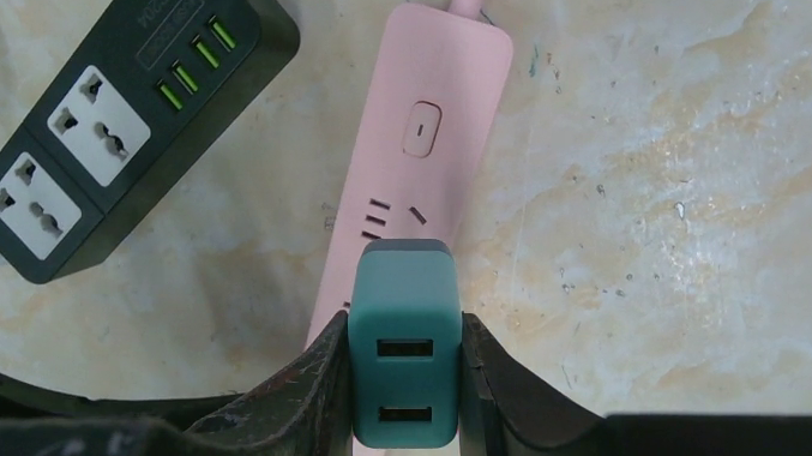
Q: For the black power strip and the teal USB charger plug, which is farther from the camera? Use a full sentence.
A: Comparing how far the black power strip and the teal USB charger plug are from the camera, the farther is the black power strip.
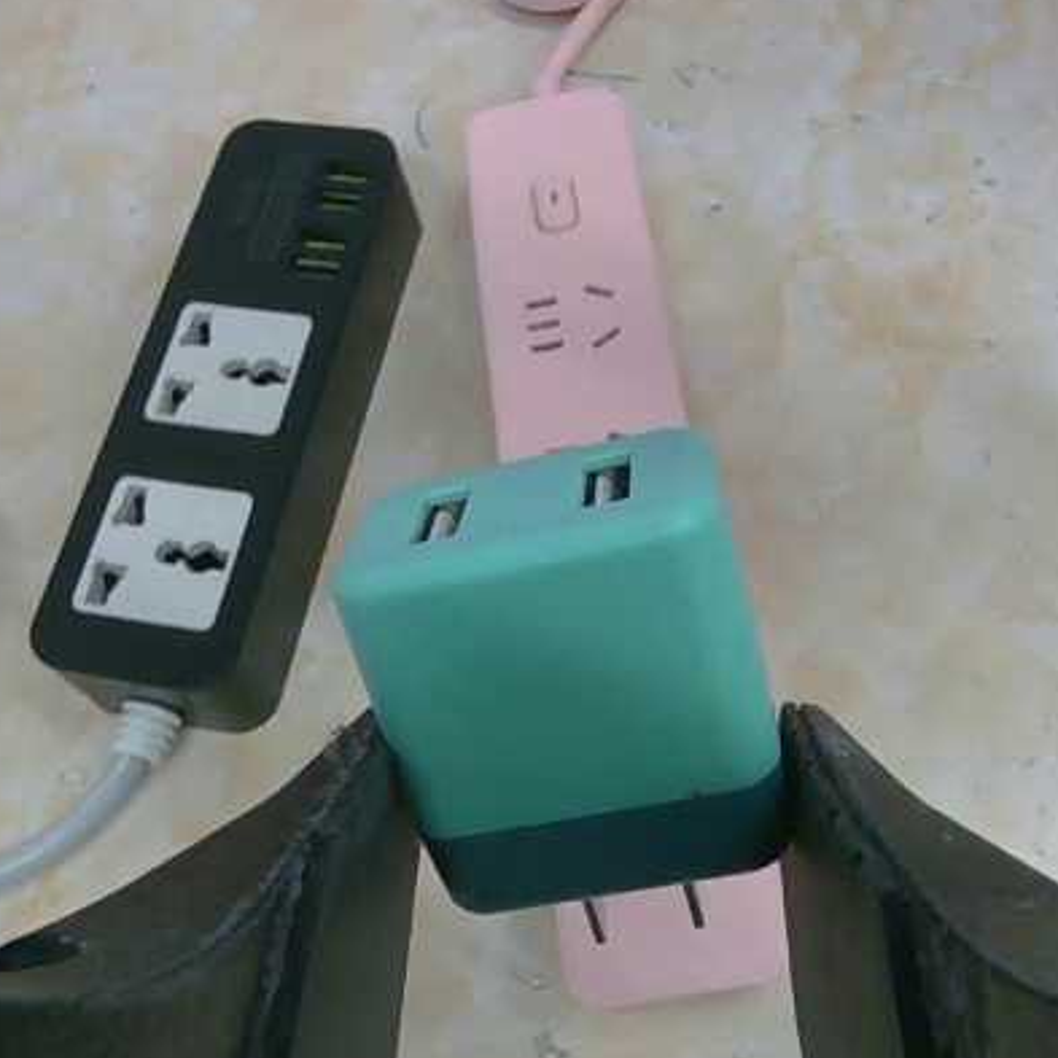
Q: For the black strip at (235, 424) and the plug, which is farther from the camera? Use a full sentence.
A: Comparing how far the black strip at (235, 424) and the plug are from the camera, the farther is the black strip.
